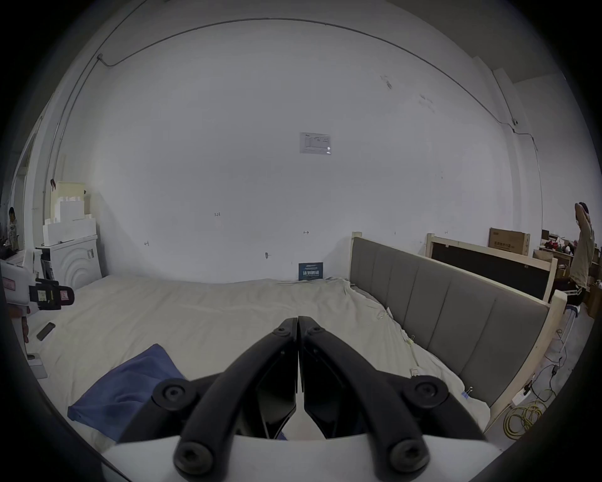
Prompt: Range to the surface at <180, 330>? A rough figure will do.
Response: Somewhere near 56 cm.

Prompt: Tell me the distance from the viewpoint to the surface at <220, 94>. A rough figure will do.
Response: Estimated at 96 cm.

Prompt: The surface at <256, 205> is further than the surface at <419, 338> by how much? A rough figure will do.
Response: It's 67 cm farther away.

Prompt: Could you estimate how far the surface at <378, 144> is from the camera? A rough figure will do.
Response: Somewhere near 120 cm.

